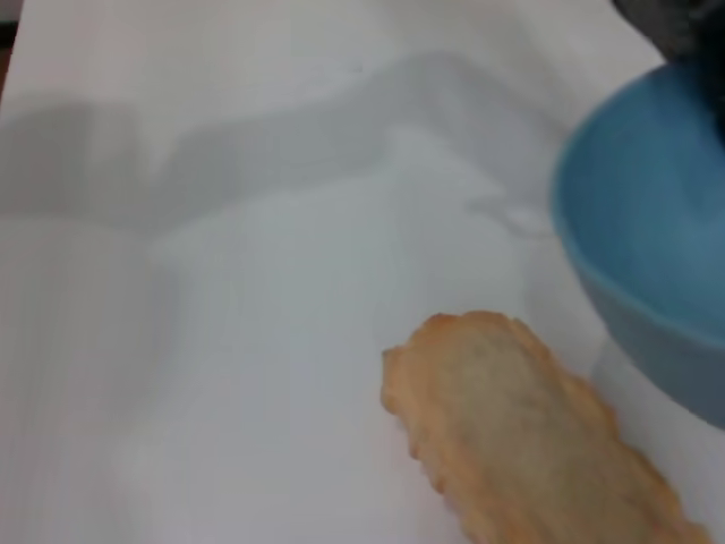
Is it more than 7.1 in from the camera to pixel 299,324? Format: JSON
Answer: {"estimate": true}
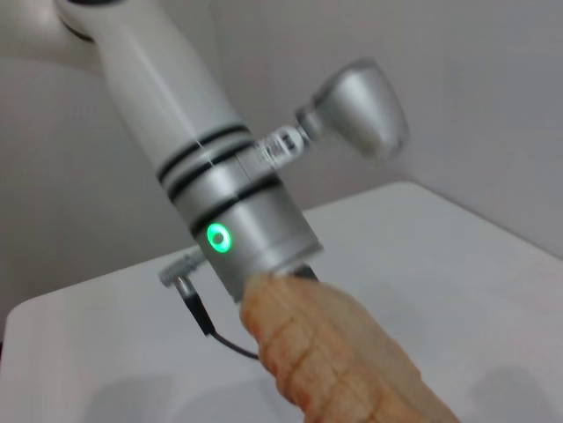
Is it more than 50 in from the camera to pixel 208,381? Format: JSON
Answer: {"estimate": false}
